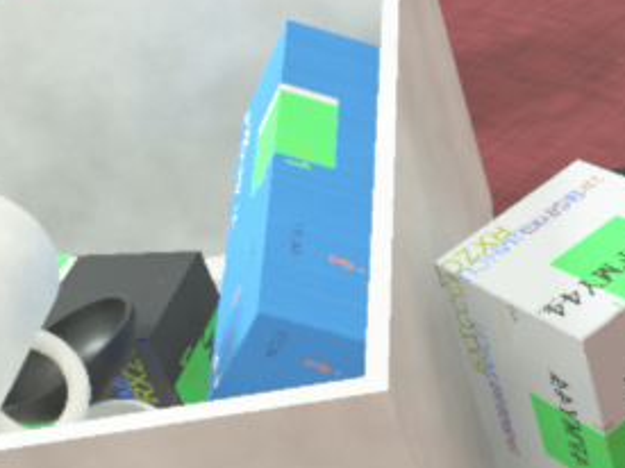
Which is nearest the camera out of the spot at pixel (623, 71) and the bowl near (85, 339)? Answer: bowl near (85, 339)
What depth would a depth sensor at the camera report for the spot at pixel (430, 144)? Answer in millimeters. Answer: 564
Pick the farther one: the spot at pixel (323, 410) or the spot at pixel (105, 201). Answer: spot at pixel (105, 201)
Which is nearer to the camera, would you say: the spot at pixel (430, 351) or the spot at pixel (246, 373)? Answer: spot at pixel (430, 351)
